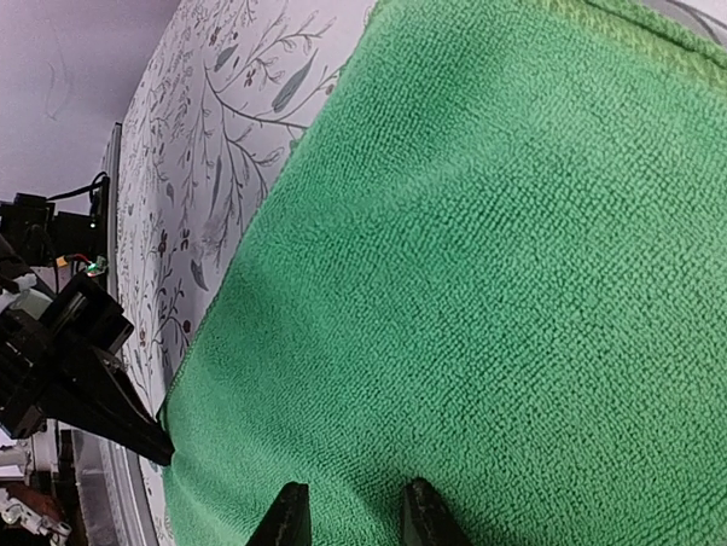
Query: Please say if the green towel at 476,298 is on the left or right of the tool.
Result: Right.
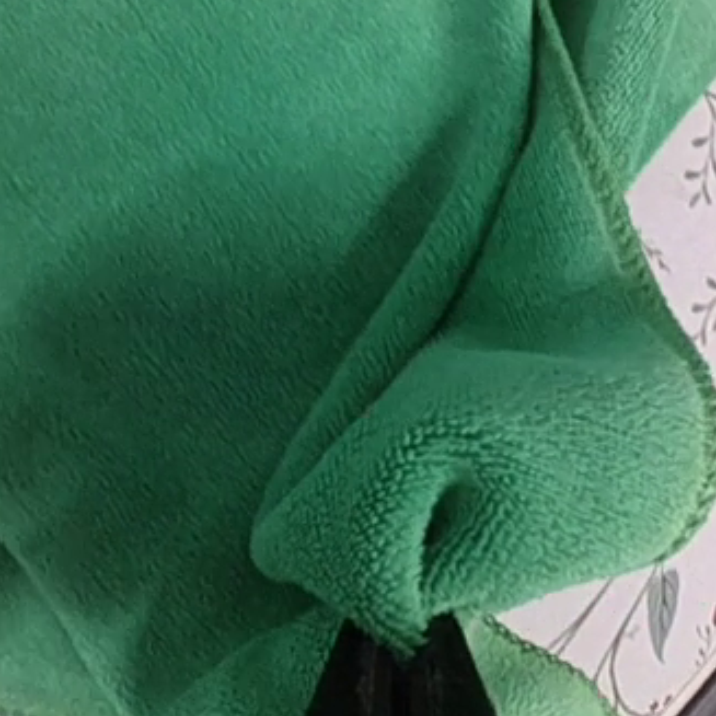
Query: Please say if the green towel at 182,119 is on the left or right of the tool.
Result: Left.
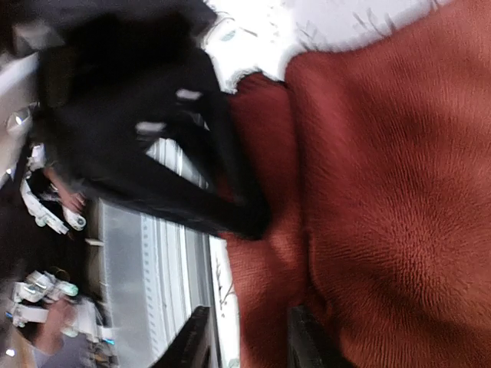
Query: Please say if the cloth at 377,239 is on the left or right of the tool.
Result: Right.
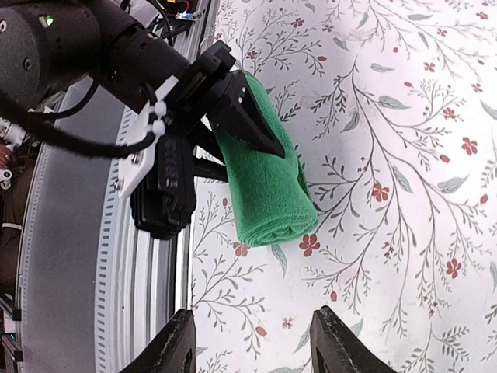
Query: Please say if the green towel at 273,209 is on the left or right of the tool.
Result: Right.
